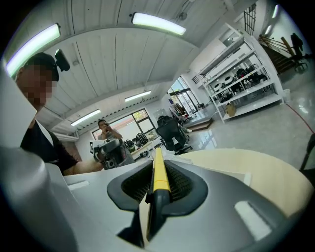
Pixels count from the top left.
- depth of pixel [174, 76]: 327cm
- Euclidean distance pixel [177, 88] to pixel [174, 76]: 276cm
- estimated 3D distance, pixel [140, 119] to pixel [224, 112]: 440cm
